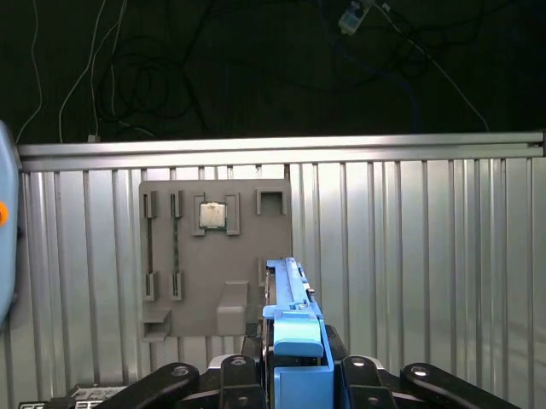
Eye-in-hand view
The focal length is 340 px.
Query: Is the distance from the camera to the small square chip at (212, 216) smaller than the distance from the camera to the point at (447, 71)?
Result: Yes
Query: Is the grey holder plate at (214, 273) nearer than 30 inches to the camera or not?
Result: Yes
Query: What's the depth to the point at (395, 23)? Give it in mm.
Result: The camera is 1316 millimeters from the point at (395, 23).
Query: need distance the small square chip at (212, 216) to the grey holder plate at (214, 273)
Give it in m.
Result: About 0.081 meters apart.
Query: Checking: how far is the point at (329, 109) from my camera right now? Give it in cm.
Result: About 132.2 centimeters.
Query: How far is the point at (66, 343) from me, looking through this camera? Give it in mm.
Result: It's roughly 471 millimeters from the lens.
